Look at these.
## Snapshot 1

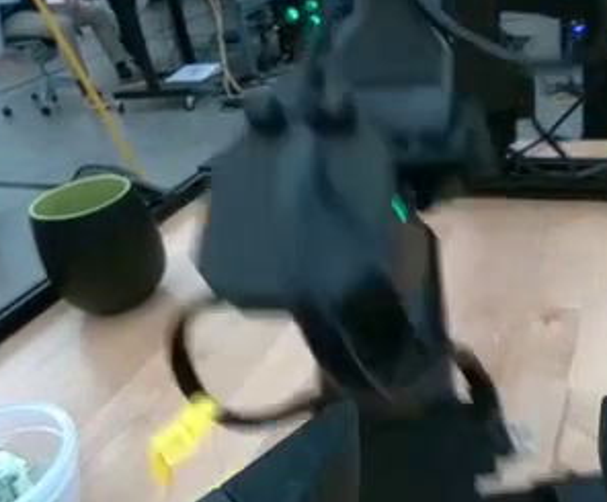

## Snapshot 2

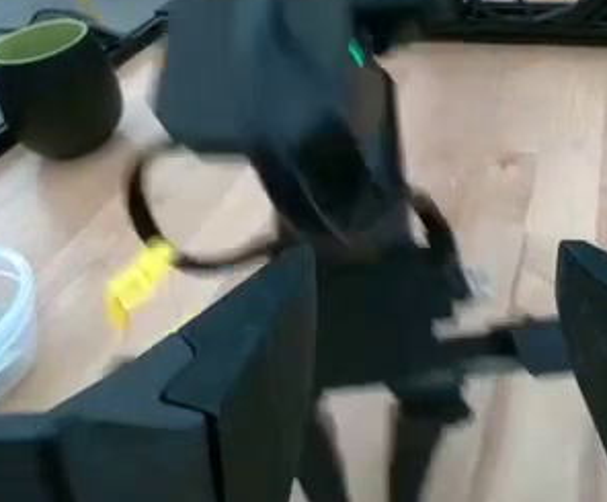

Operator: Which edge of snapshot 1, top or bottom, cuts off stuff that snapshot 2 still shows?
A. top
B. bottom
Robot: B
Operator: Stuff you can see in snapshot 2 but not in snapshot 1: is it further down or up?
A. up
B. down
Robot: B
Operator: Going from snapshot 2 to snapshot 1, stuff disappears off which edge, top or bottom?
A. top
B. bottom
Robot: B
